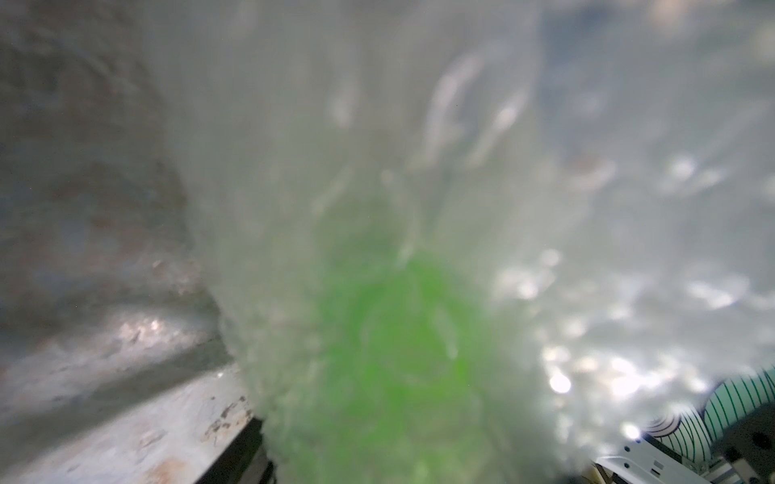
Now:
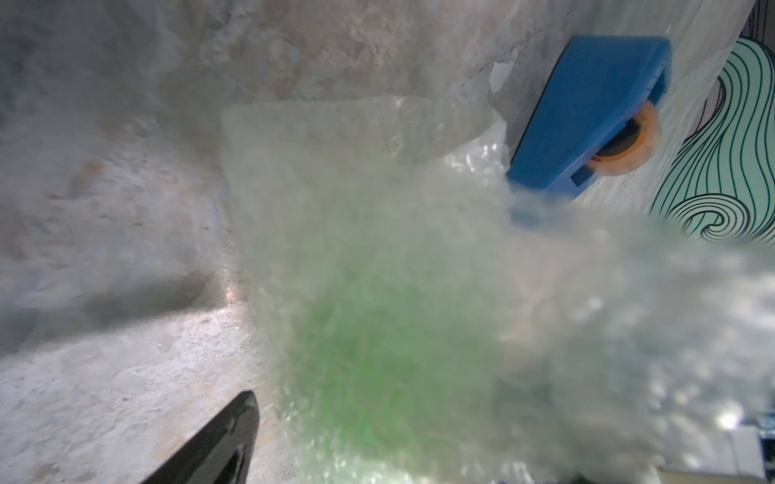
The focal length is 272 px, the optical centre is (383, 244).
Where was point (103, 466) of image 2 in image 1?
out of view
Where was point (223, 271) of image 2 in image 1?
moved
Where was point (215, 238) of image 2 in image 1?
moved
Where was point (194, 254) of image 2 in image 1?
moved
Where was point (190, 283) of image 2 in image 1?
moved
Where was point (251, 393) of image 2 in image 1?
moved
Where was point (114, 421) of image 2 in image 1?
out of view
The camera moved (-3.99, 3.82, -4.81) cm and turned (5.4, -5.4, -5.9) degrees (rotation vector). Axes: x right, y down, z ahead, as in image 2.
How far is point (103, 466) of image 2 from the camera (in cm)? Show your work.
In image 1: out of view, so can't triangulate
Estimated depth ≈ 10.9 cm
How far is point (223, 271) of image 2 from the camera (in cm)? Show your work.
In image 1: it moved, so can't triangulate
Estimated depth ≈ 10.4 cm
